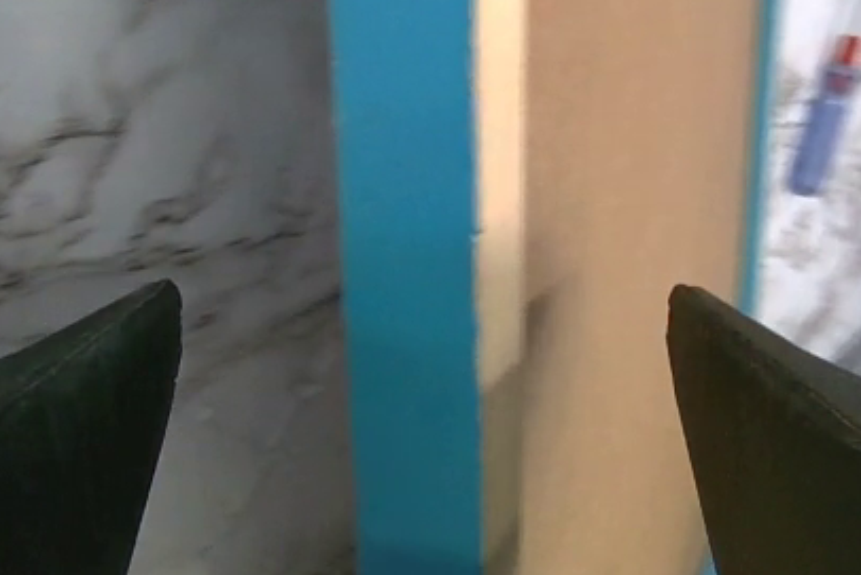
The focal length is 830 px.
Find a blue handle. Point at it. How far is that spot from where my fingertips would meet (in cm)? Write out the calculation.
Where the fingertips would meet: pixel (423, 304), depth: about 14.9 cm
Blue handle: pixel (815, 158), depth: about 47.7 cm
Forward = object depth - fingertip depth = 47.7 - 14.9 = 32.8 cm
Right of the fingertips: about 21.1 cm
Down from the fingertips: about -4.2 cm
Distance = sqrt(forward^2 + right^2 + down^2) = sqrt(32.8^2 + 21.1^2 + (-4.2)^2) = 39.2 cm
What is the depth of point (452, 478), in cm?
12.3
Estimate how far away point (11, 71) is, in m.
0.155
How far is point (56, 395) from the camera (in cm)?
10.1
